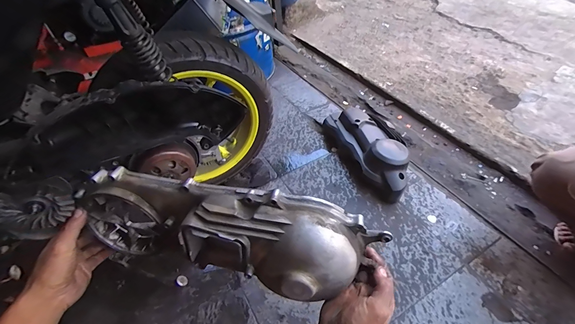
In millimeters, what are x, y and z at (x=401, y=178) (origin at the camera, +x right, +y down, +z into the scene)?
(384, 55, 938)

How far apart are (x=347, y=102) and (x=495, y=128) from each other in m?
0.674

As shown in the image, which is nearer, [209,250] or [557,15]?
[209,250]

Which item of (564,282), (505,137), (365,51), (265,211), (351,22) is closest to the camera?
(265,211)

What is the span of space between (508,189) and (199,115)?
1139 millimetres

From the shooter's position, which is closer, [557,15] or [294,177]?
[294,177]

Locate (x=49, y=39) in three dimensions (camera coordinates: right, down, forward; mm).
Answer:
(-1014, -519, 1181)

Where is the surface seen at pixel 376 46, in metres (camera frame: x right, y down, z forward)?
(0.584, -0.754, 1.816)

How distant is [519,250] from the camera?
826mm

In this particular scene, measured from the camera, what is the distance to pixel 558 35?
1738mm

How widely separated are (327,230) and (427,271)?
24.12 inches

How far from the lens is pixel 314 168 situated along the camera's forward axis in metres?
1.085

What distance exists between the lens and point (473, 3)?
2.076m

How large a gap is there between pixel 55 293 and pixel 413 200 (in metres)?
0.957

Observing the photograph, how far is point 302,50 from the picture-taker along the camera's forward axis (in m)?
1.856

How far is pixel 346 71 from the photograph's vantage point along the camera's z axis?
5.449 feet

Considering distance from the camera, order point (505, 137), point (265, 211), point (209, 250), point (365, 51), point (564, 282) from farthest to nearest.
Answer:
1. point (365, 51)
2. point (505, 137)
3. point (564, 282)
4. point (209, 250)
5. point (265, 211)

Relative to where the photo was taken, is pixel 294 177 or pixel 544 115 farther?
pixel 544 115

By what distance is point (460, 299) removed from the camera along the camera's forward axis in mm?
739

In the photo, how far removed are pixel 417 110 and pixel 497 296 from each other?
87.3 centimetres

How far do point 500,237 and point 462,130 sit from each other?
55.4 centimetres

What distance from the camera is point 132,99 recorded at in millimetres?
517

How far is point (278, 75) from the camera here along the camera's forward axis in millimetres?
1570
